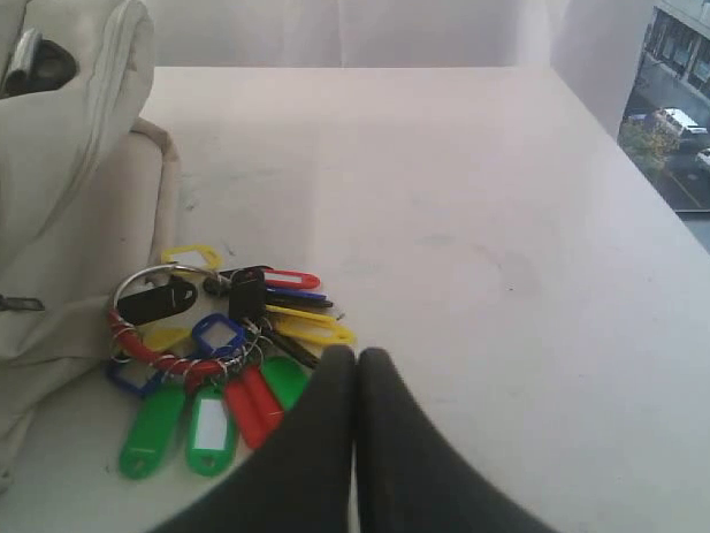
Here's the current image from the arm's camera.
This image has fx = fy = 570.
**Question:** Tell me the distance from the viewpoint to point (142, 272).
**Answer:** ~34.5 cm

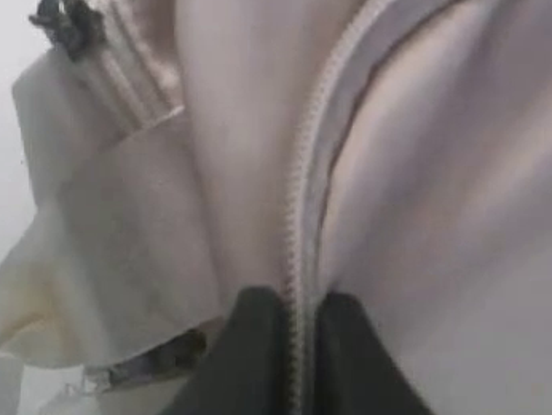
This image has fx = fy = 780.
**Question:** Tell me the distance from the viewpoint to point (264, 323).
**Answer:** ~10.5 cm

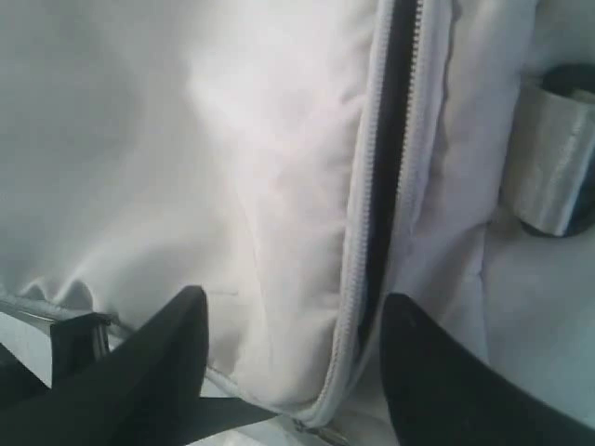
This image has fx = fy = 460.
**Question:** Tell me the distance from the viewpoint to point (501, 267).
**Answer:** ~13.7 cm

